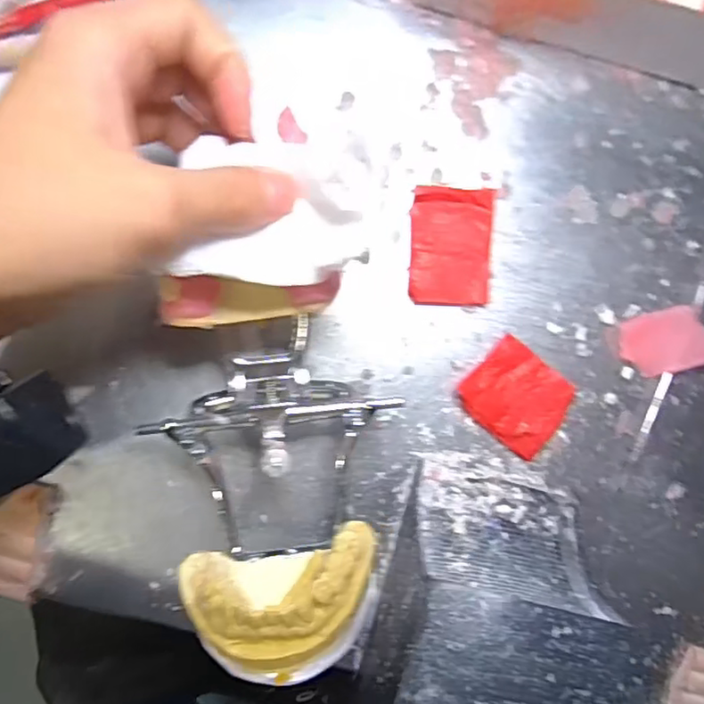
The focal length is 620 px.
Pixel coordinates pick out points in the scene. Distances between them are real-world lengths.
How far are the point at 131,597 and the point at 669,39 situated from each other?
35.8cm

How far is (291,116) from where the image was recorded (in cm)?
30.2

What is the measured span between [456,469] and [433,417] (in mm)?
28

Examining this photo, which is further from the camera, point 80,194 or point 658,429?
point 658,429

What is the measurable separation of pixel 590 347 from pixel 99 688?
1.461 ft

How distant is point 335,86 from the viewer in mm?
309

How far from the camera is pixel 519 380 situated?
302 mm

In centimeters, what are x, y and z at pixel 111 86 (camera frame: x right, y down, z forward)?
(-7.1, -7.6, 20.0)

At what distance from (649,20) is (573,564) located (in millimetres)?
241

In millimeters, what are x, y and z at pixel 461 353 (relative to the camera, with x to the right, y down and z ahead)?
(53, 2, 305)

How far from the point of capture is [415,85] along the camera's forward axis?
0.315m

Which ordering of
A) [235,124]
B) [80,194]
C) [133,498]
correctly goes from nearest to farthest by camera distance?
[80,194] < [235,124] < [133,498]

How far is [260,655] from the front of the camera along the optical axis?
0.194 metres

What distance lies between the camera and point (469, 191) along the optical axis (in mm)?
305

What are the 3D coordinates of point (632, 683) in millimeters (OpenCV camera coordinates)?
(149, 176, 304)

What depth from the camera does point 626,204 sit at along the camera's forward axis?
31.9 centimetres

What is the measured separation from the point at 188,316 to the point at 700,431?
25.9 cm

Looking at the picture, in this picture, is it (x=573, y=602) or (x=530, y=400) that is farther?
(x=530, y=400)

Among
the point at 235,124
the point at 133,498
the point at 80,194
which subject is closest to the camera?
the point at 80,194

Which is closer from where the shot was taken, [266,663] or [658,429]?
[266,663]

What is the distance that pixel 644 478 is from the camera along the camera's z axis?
0.310 meters

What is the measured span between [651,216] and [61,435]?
11.29 inches

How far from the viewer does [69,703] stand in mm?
460
